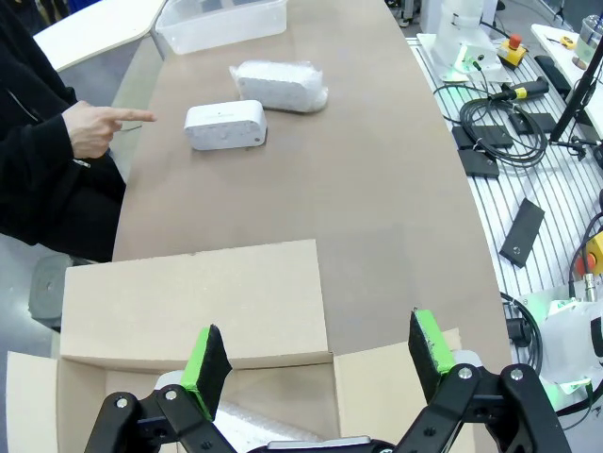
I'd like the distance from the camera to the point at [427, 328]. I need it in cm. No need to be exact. 12 cm
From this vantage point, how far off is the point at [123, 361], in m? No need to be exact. 0.35 m
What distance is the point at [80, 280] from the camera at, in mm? 377 mm
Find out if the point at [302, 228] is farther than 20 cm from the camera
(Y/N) Y
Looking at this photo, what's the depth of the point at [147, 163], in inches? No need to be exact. 24 in
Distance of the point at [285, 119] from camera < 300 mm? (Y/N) N
